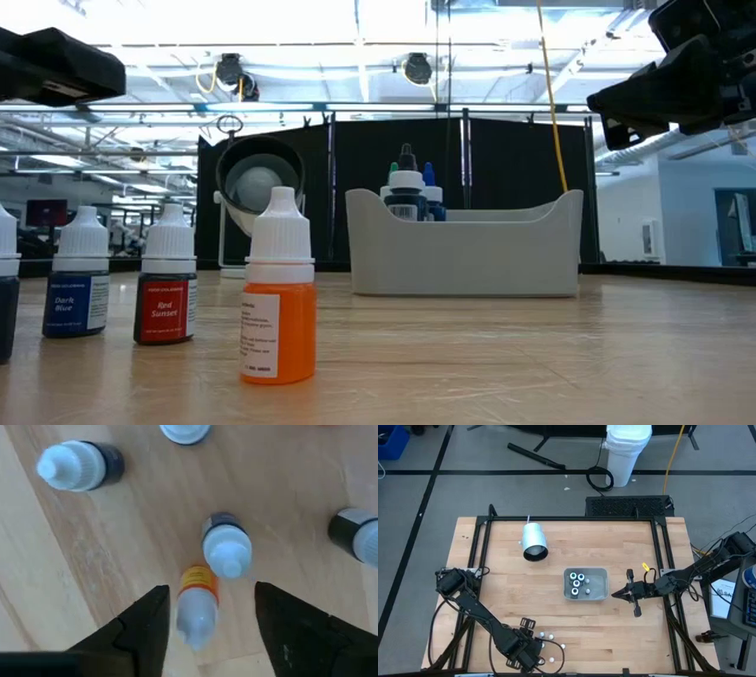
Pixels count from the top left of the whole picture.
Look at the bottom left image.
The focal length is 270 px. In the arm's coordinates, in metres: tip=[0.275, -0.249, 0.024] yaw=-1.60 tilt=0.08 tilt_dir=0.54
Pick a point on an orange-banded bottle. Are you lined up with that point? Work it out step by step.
Orange-banded bottle: pixel (195, 602)
Spot straight below the gripper: (210, 590)
Error right in the image ≈ -0.006 m
Error up in the image ≈ -0.002 m
Image right, in the arm's axes = (cos(yaw), sin(yaw)) = (cos(-1.60), sin(-1.60)) = (-0.029, -1.000)
Image up, in the arm's axes = (-sin(yaw), cos(yaw)) = (1.000, -0.029)
Move = error right × image right + error up × image up = -0.006 × (-0.029, -1.000) + (-0.002) × (1.000, -0.029) = (-0.002, 0.006) m
New position = tip + move = (0.275, -0.249) + (-0.002, 0.006) = (0.273, -0.243) m
Length of the move = √((-0.002)² + 0.006²) = 0.006 m
Lined up (within 0.02 m)? 0.006 < 0.02, so yes
